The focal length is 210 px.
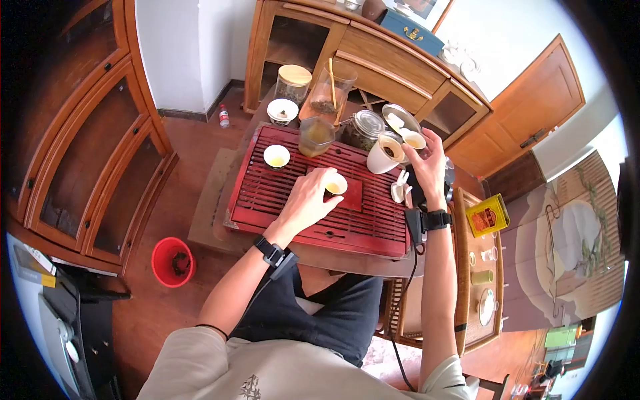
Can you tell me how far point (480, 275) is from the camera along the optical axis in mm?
647

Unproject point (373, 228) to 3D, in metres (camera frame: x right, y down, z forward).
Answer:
(0.123, 0.045, 0.462)

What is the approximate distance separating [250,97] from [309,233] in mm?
1050

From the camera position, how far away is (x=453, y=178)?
49.5 cm

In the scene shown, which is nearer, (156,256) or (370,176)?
(370,176)

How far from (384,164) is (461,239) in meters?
0.526

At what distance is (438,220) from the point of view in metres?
0.335

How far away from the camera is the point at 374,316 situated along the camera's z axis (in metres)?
0.570

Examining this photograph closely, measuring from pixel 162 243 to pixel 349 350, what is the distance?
2.697ft

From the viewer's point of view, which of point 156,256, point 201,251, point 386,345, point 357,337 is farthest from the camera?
point 386,345

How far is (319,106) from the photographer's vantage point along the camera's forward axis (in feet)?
1.898

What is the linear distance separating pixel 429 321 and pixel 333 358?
0.216m

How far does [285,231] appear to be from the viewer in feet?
1.167

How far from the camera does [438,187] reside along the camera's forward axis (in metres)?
0.341

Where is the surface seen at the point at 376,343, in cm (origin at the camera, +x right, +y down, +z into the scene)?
(33.7, 80.9, 101.0)

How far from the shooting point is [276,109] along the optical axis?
51.6 centimetres

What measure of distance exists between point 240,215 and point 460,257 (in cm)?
78.0

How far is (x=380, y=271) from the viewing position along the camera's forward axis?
479 mm

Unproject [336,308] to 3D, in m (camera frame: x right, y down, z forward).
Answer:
(0.049, 0.292, 0.550)

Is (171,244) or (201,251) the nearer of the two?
(171,244)

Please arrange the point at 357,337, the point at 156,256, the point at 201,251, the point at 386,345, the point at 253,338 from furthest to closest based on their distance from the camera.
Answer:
the point at 386,345 > the point at 201,251 > the point at 156,256 > the point at 357,337 > the point at 253,338

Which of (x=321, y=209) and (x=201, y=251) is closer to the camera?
(x=321, y=209)

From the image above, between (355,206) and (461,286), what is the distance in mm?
555
